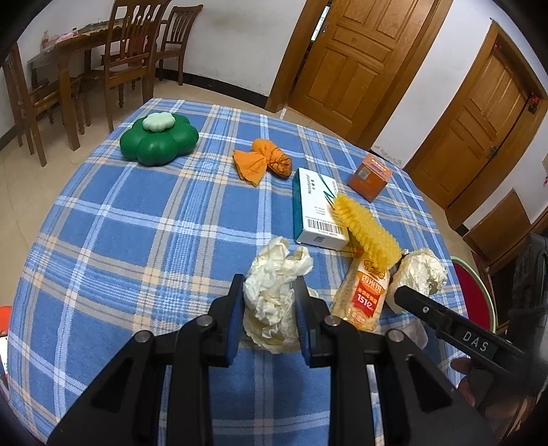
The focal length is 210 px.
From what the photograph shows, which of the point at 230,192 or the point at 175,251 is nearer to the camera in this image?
the point at 175,251

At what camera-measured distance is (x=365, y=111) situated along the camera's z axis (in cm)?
153.8

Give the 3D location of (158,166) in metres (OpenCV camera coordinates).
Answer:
(-0.122, -0.065, 0.196)

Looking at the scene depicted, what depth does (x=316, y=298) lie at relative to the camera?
9.5cm

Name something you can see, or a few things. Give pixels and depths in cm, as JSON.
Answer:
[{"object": "orange cloth", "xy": [262, 161], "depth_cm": 22.5}, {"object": "crumpled cream paper wad", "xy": [274, 291], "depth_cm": 10.1}, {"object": "green flower-shaped container", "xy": [159, 139], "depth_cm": 18.6}, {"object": "orange snack packet", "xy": [364, 295], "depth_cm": 15.4}, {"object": "blue plaid table", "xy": [137, 223], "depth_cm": 15.4}, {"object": "white-green box", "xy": [315, 205], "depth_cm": 20.0}]

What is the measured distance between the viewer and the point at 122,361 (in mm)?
46

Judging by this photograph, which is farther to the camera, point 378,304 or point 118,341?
point 378,304

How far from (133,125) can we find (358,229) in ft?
0.889

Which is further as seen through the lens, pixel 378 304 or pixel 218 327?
pixel 378 304

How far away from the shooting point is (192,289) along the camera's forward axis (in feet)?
0.459

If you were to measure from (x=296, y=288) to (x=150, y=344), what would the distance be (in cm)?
7.2

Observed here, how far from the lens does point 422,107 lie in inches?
44.15

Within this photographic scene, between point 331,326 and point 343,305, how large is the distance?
0.090 meters

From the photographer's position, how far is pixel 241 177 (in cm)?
22.0

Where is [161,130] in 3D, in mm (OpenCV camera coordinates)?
(-120, -105, 191)

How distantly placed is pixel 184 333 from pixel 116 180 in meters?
0.186

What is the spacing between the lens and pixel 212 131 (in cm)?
26.3

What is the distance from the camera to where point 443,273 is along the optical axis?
5.74 inches
